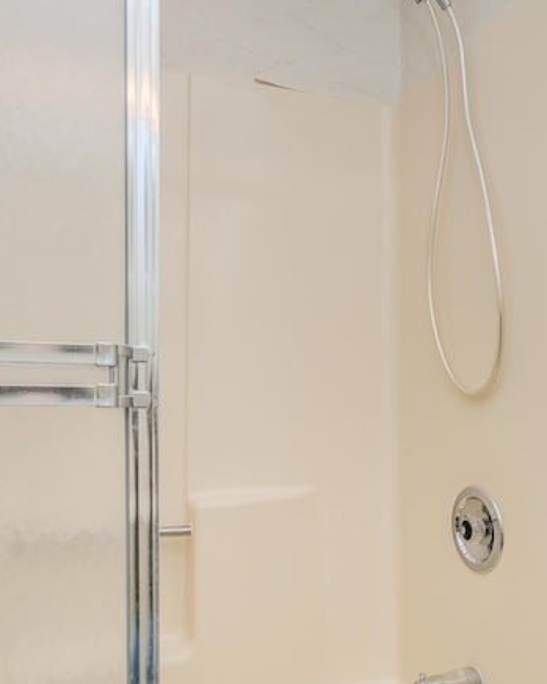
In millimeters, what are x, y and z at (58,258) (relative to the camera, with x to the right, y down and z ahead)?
(-233, -90, 829)

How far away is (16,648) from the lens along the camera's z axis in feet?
2.58

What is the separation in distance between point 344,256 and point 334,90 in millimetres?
400

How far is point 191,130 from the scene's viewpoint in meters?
1.67

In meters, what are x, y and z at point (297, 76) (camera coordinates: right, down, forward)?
(0.06, -0.62, 1.78)

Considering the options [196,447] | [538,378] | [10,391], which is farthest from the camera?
[196,447]

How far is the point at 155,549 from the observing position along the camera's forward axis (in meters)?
0.84

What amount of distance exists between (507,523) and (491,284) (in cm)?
45

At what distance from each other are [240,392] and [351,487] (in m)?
0.36

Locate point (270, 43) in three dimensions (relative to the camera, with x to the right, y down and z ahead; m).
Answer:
(0.00, -0.69, 1.75)

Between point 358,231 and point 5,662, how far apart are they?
1.28 m

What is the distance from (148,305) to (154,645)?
1.28ft

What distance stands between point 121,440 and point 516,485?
778 mm

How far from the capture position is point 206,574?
5.17 ft

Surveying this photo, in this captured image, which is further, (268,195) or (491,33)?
(268,195)

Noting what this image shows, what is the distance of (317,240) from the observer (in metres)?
1.75

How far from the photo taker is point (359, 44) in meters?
1.83

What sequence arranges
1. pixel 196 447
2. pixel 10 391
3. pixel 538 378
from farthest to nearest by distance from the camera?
pixel 196 447, pixel 538 378, pixel 10 391

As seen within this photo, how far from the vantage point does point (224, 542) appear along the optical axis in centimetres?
160

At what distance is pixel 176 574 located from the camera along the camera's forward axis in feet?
5.19

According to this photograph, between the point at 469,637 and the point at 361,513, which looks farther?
the point at 361,513

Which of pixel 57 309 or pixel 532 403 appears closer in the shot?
pixel 57 309

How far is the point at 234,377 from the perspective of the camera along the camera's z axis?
65.6 inches
